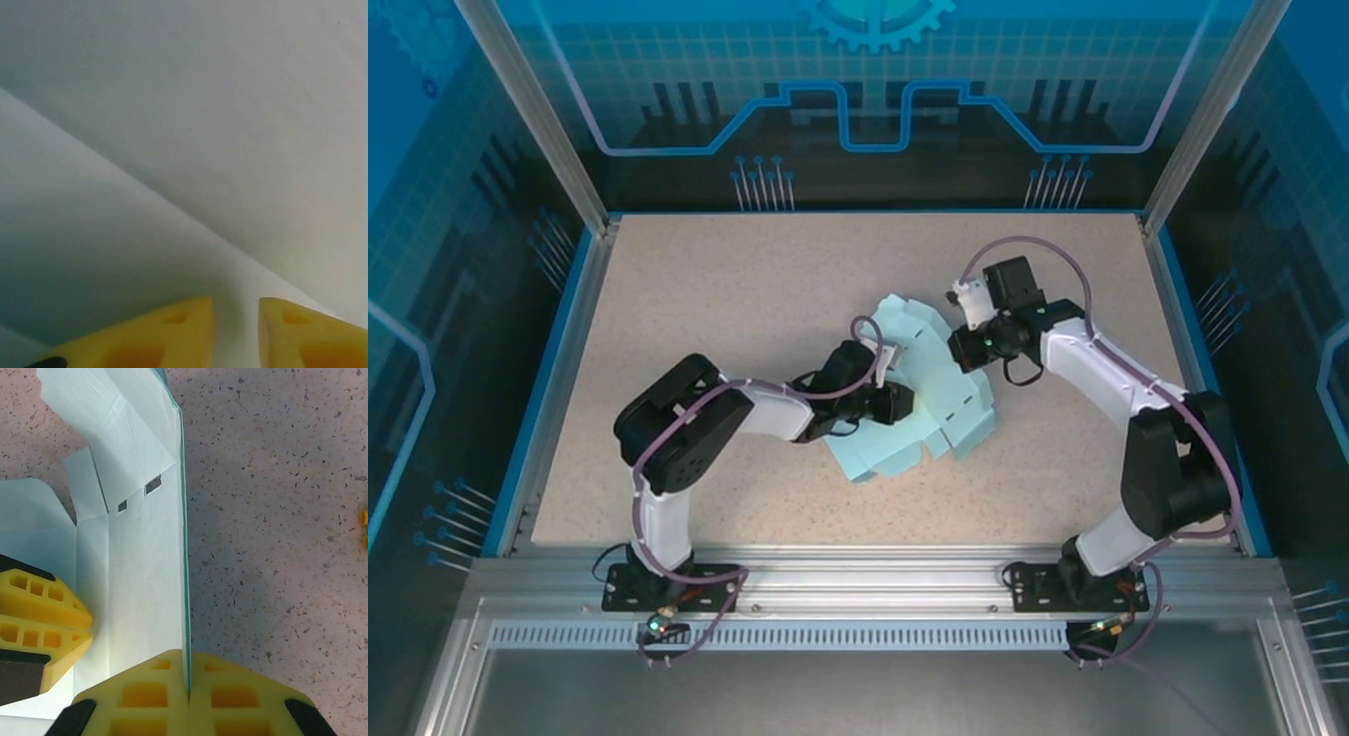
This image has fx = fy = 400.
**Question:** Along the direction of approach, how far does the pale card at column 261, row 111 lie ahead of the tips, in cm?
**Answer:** about 1.0 cm

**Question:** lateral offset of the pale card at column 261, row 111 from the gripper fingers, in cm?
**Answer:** right: 0.5 cm

